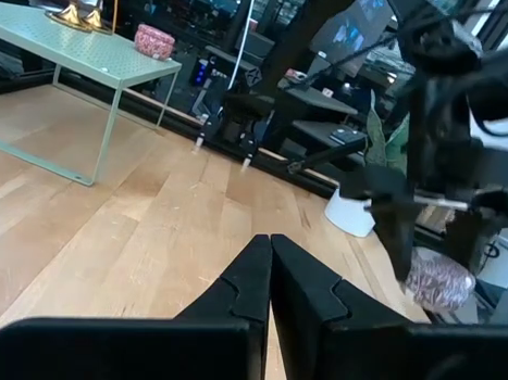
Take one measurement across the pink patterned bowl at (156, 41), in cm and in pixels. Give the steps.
Physical span: about 6.4 cm
Opposite edges: (135, 35), (172, 50)
Span in the image = sqrt((172 - 135)^2 + (50 - 35)^2) = 40 px
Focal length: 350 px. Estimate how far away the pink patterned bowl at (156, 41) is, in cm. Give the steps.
Distance = focal length * physical span / span in the image = 350 * 6.4 / 40 = 56.0 cm
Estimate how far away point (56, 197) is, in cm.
37.9
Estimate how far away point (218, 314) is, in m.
0.06
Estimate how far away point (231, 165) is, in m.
0.70
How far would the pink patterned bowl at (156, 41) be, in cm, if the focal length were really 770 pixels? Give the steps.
Distance = focal length * physical span / span in the image = 770 * 6.4 / 40 = 123.2 cm
